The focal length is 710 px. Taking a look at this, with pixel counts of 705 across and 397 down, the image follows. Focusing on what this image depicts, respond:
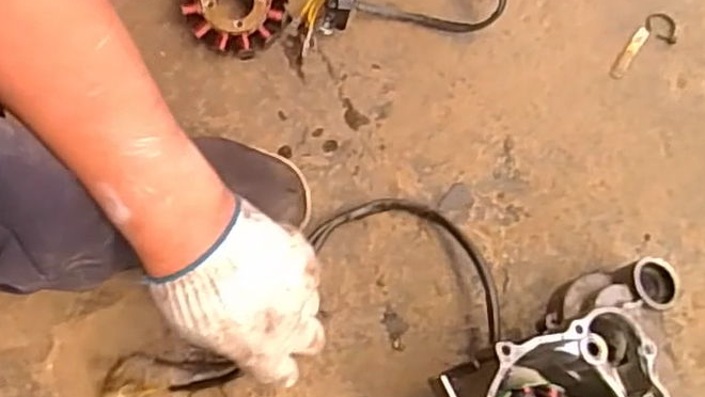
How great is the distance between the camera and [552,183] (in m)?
0.578

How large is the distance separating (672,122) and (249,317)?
0.389 m

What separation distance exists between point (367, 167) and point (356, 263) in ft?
0.261

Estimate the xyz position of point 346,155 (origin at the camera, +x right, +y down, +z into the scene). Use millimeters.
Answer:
(-5, -36, 583)

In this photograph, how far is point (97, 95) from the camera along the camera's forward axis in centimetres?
34.4

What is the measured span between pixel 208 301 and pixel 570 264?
296mm

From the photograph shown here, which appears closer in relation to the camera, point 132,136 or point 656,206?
point 132,136

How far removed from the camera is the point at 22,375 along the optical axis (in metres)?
0.552

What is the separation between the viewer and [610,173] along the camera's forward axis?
1.894ft

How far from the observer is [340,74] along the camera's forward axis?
23.65 inches

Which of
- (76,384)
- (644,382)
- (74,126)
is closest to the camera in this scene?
(74,126)

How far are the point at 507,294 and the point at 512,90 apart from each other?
171 millimetres

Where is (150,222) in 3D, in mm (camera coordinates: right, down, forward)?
(-112, 13, 390)

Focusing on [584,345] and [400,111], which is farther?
[400,111]

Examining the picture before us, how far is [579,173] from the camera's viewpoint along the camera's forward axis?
22.76 inches

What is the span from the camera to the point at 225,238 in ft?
1.391

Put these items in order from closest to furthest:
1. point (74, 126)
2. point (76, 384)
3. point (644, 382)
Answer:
1. point (74, 126)
2. point (644, 382)
3. point (76, 384)

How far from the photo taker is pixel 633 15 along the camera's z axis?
1.993 feet

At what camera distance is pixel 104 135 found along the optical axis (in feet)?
1.158

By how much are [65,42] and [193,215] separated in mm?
121

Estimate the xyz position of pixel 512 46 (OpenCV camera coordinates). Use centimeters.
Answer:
(13.6, -13.0, 60.2)

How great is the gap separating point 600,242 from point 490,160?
0.109 metres
